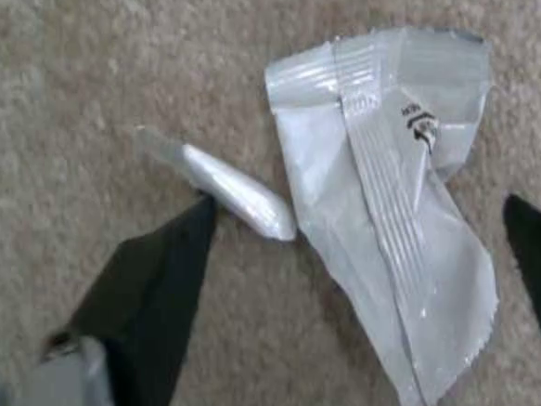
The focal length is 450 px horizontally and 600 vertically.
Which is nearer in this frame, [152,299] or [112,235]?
[152,299]

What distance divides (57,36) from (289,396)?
10.6 centimetres

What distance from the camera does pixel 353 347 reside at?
0.134 meters

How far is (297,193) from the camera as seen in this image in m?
0.135

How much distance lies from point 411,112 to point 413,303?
4.3cm

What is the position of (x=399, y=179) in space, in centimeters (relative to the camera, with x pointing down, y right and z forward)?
(-0.5, 3.8, 13.0)

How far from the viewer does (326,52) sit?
0.455 ft

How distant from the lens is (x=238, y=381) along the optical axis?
0.132 metres

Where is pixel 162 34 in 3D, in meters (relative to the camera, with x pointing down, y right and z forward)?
(-0.039, -0.033, 0.145)

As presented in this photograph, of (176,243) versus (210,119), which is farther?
(210,119)

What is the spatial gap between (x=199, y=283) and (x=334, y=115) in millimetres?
55

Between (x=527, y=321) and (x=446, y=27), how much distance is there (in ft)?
0.258

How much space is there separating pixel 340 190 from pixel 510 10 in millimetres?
81

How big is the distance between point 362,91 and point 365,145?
13 millimetres

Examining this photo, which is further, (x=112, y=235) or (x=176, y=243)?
(x=112, y=235)

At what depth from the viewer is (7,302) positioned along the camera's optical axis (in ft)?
0.447

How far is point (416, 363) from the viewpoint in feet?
0.402

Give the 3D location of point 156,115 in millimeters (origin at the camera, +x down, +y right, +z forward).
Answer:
(-20, -34, 142)

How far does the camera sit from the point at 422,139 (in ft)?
0.434

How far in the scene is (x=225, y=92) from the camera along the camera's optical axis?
144 mm

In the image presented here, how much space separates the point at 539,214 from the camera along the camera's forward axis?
10.8 cm
